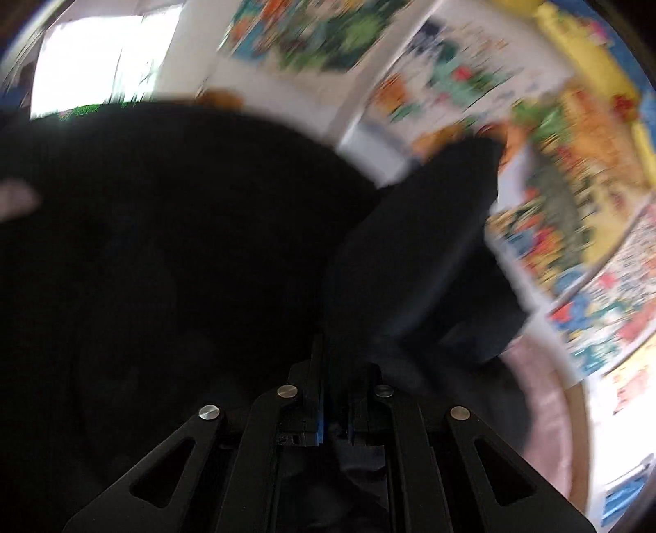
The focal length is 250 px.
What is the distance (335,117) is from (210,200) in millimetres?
317

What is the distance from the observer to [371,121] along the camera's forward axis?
384 mm

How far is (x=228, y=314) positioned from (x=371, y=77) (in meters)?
0.434

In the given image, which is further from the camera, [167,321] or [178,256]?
[178,256]

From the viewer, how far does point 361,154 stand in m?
0.429

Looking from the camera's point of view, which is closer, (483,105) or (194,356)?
(194,356)

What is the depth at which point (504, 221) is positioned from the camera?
0.357 metres

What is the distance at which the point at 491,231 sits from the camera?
379 mm

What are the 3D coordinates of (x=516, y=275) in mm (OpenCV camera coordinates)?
(349, -4, 385)

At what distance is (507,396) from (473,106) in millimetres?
418

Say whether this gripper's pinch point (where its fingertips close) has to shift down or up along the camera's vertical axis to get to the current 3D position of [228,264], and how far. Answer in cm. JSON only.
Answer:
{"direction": "up", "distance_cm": 4.8}

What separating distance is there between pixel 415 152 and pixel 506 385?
37.7cm

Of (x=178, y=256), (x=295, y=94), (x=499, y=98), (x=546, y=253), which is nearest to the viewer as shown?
(x=178, y=256)

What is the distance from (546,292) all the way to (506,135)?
297mm

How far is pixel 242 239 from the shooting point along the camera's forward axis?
0.218 m

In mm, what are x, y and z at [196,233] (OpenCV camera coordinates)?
(-125, -42, 214)

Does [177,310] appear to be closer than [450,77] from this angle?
Yes

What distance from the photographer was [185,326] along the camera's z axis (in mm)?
177

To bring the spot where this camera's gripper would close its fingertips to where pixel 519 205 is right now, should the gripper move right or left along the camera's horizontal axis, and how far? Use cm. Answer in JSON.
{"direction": "right", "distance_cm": 31.6}

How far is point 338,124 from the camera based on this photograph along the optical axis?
16.48 inches

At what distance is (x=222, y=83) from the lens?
1.599 feet

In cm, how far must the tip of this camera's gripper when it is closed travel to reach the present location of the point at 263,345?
6.9

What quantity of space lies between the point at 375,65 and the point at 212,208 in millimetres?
370

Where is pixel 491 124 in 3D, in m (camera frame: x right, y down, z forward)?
(0.254, -0.242, 0.288)

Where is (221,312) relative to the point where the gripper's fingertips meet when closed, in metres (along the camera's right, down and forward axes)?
(-0.086, -0.009, 0.058)

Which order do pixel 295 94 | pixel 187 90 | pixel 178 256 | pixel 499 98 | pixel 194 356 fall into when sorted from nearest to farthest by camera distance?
pixel 194 356
pixel 178 256
pixel 499 98
pixel 295 94
pixel 187 90

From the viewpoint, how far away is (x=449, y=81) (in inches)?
11.20
